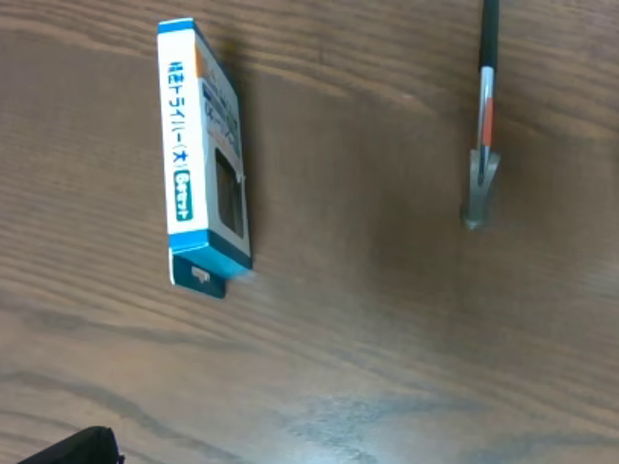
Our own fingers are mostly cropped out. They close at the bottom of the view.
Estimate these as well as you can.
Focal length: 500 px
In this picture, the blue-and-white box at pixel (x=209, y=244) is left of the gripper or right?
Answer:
Left.
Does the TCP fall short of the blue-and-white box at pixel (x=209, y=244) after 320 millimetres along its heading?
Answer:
Nope.
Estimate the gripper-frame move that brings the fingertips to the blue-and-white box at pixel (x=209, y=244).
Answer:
Left 88 millimetres, then down 24 millimetres, then forward 160 millimetres.
